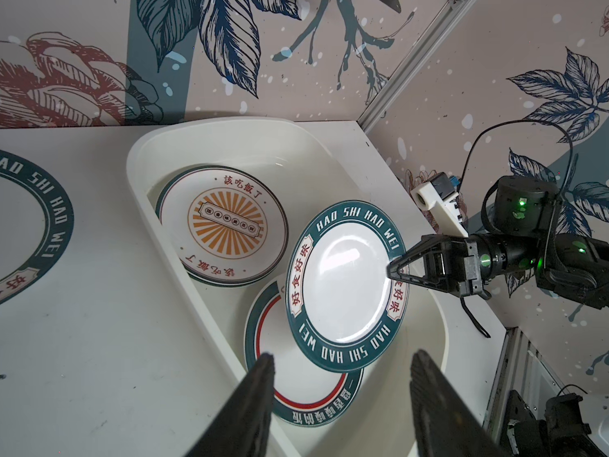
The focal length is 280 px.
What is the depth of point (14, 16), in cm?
27.7
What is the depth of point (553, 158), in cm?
63.2
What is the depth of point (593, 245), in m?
0.36
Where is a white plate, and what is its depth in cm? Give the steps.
Location: (315, 392)
Edges: (250, 310), (338, 416)
Size in pixels = √((338 − 250)² + (416 − 310)²) = 138 px
Physical size ≈ 17.0 cm
Distance = focal length × physical size / size in pixels = 280 × 17.0 / 138 = 34.5 cm
